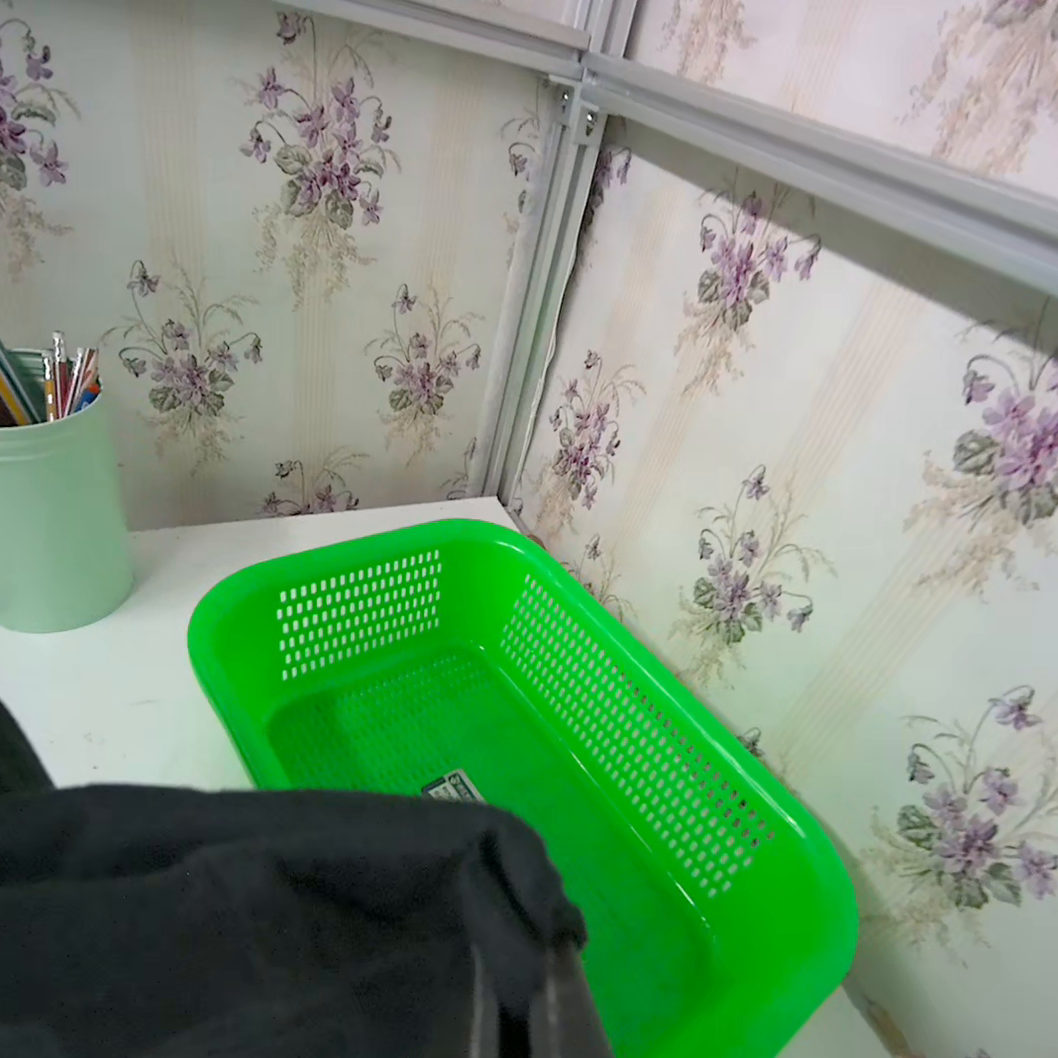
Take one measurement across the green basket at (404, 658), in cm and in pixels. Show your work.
Real size ≈ 38.0 cm
Edge pixels: (286, 557), (787, 1040)
Apparent size = sqrt((787 - 286)^2 + (1040 - 557)^2) = 696 px
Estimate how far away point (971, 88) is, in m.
0.350
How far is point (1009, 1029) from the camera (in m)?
0.377
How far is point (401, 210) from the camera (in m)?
0.579
